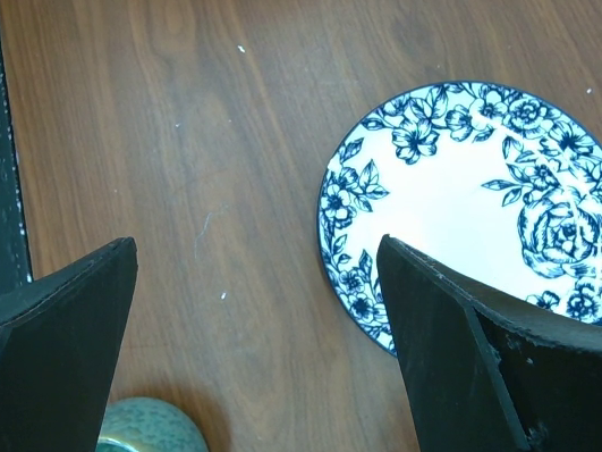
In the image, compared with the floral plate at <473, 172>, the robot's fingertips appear lower.
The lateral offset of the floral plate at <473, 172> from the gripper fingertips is 16.1 cm to the right.
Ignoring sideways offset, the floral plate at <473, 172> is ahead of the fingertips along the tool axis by 14.3 cm.
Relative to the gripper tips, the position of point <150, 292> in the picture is lower.
